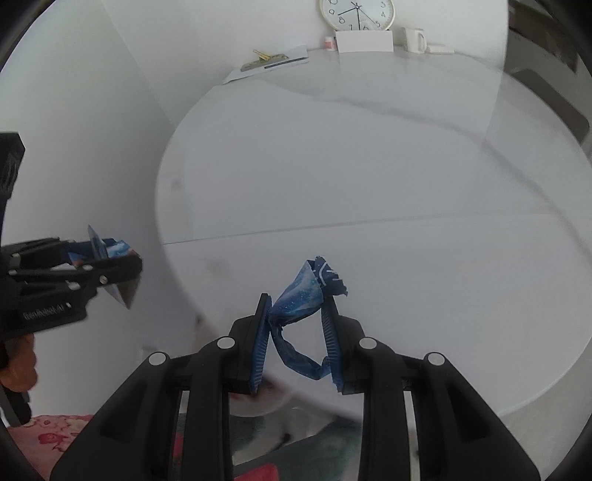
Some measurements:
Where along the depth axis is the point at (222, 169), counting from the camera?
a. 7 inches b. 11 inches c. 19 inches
b.
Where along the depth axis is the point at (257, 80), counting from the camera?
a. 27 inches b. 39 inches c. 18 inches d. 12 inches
c.
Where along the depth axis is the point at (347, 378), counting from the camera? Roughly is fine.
3 inches
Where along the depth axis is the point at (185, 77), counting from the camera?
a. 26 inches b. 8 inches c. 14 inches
a.
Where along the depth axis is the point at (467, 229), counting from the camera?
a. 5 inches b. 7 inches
b.
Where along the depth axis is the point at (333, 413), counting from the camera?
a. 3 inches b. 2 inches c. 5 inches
c.
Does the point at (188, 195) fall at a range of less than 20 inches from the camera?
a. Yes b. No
a.
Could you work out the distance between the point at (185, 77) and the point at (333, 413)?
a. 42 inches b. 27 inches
a.
